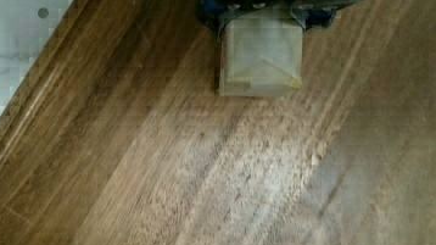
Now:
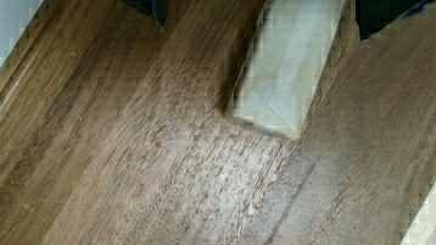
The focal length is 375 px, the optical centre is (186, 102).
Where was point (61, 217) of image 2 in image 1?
[122, 165]
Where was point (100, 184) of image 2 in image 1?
[161, 132]
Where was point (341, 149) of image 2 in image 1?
[406, 98]
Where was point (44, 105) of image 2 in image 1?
[105, 54]
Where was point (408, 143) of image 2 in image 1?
out of view
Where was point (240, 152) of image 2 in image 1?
[302, 101]
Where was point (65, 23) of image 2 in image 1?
out of view
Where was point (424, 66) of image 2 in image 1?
out of view
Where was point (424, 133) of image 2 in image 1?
out of view
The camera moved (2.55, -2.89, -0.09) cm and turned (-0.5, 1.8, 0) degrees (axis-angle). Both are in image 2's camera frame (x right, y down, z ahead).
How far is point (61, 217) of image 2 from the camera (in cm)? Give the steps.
Same point in image 1: (122, 165)
Lens distortion: small
With the camera's turn undone = (122, 165) rotated by (0.5, -1.8, 0) degrees = (110, 162)
Shift in y = 162 − 217 = -55 px
Pixels from centre = 162 − 102 = 60 px
Depth = (focal length × move down − pixels from centre × move ahead) / shift = (375 × (-2.89) − 60 × (-0.09)) / (-55) = (-1083.75 − (-5.4)) / (-55) = -1078.35 / (-55) = 19.6 cm
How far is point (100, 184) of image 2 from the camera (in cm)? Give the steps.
Same point in image 1: (161, 132)
Lens distortion: small
With the camera's turn undone = (161, 132) rotated by (0.5, -1.8, 0) degrees = (149, 129)
Shift in y = 129 − 184 = -55 px
Pixels from centre = 129 − 102 = 27 px
Depth = (focal length × move down − pixels from centre × move ahead) / shift = (375 × (-2.89) − 27 × (-0.09)) / (-55) = (-1083.75 − (-2.43)) / (-55) = -1081.32 / (-55) = 19.7 cm
